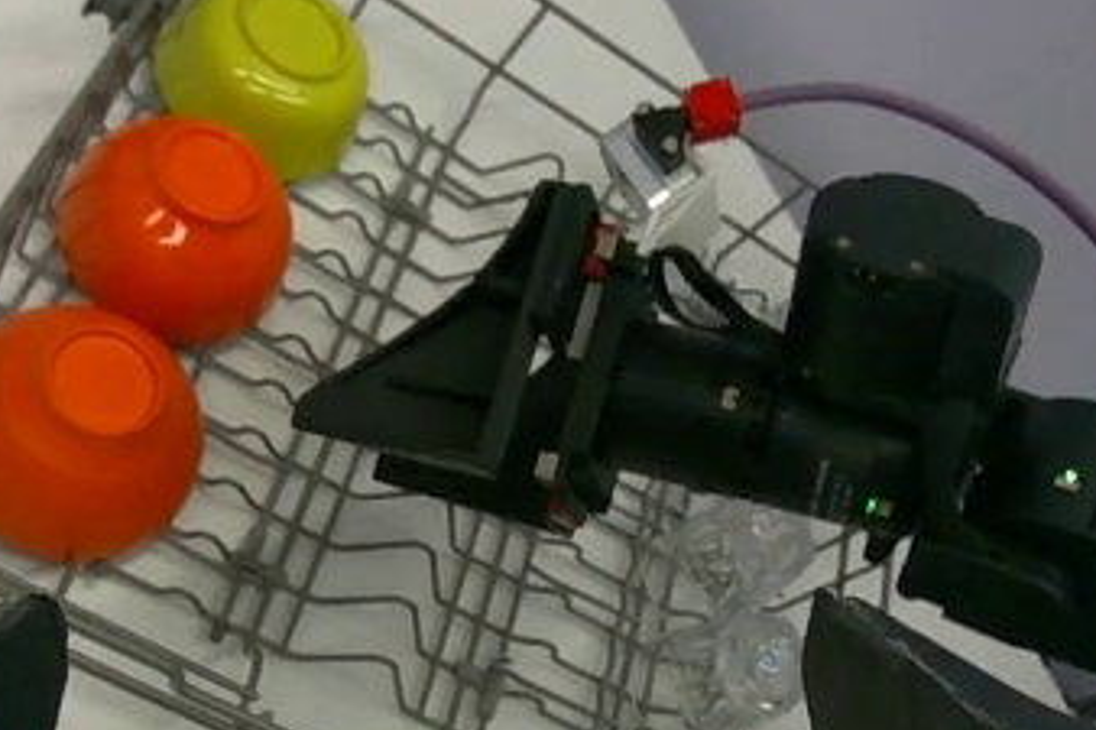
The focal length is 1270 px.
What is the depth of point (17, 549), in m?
0.52
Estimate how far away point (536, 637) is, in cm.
62.6
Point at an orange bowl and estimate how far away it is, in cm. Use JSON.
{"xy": [69, 423], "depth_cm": 48.4}
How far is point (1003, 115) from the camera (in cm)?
77.8
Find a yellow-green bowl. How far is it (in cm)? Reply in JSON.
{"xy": [264, 60], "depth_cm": 60.8}
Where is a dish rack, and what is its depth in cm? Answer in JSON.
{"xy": [445, 660], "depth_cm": 59.8}
